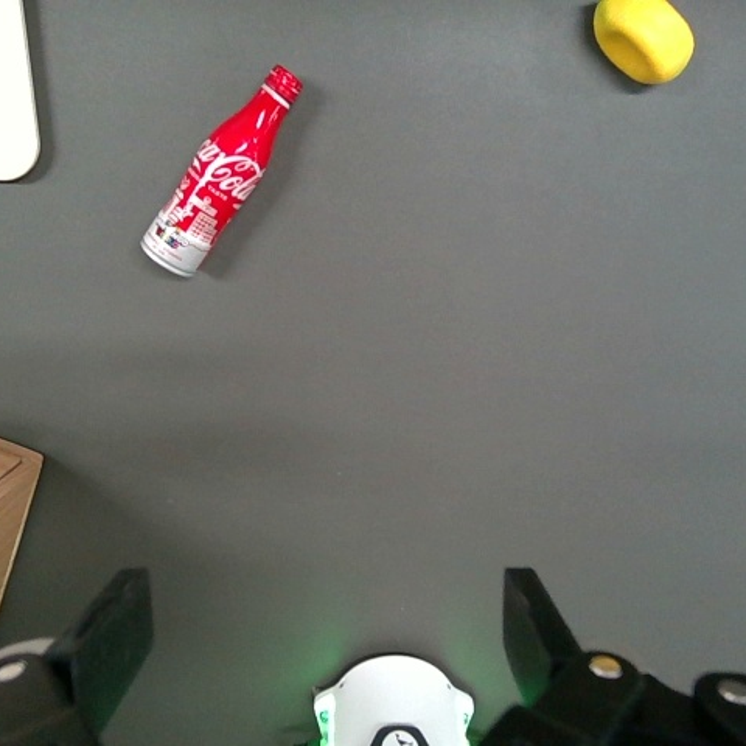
Q: To group a napkin with the coke bottle seen at <221, 171>, which side of the photo, left or right, should it be placed on?
A: left
Q: Which way must the camera pan, right or left, for the coke bottle seen at <221, 171> to leave the frame without ever passing the middle?
A: right
